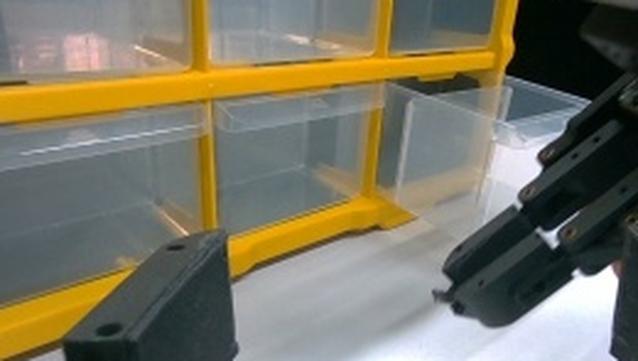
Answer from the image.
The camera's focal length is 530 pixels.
(1) Distance of the point at (11, 148) from the lens (centimetres)? A rough figure will do. Say it as you would aloud.
Solution: twenty-two centimetres
(2) Need depth of the point at (496, 271) from the camera. [centimetres] A rough figure will do. Say it as you would aloud.
Solution: nineteen centimetres
(3) In terms of distance to the camera, which is greater: the point at (192, 133) or the point at (283, 295)?
Solution: the point at (283, 295)
